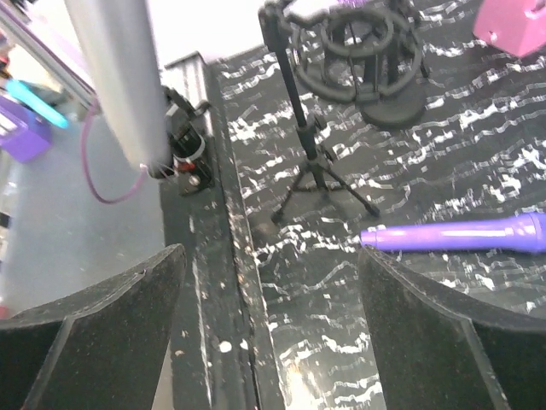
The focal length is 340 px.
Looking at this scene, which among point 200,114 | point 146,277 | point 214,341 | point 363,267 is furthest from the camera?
point 200,114

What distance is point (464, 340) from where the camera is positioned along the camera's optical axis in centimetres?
6.6

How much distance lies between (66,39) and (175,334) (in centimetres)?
70.6

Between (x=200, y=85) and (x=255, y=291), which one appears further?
(x=200, y=85)

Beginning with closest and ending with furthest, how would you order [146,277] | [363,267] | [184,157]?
[146,277] → [363,267] → [184,157]

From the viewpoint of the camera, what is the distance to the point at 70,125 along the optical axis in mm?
855

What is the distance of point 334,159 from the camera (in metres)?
0.529

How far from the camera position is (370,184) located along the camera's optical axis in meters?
0.526

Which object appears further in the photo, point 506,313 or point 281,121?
point 281,121

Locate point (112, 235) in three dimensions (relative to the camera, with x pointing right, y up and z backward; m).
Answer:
(-0.307, -0.051, -0.633)

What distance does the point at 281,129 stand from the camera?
63.4cm

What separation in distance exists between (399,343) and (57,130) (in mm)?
997

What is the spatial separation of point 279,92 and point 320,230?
0.323 meters

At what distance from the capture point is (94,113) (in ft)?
2.762

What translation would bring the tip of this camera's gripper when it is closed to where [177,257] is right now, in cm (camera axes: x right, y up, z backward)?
(-3.9, -0.1, 1.0)

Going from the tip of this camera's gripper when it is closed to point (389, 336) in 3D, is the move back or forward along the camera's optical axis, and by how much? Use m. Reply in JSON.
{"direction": "back", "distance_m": 0.041}

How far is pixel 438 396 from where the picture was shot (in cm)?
7.8

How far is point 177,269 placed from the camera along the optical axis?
5.46 inches

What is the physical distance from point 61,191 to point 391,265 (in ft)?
2.657

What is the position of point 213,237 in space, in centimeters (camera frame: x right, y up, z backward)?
(-10.1, -4.8, -56.7)

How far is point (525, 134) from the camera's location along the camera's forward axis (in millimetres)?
491

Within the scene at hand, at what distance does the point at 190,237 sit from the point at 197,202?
69 mm

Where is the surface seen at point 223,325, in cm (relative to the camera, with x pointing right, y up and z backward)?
(-7.4, -17.1, -49.0)

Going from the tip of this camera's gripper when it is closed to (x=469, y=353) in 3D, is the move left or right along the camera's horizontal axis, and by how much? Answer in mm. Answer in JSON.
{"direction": "right", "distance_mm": 40}

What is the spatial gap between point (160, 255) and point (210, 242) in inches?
17.47

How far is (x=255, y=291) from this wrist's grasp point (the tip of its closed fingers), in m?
0.368

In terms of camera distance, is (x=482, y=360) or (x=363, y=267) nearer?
(x=482, y=360)
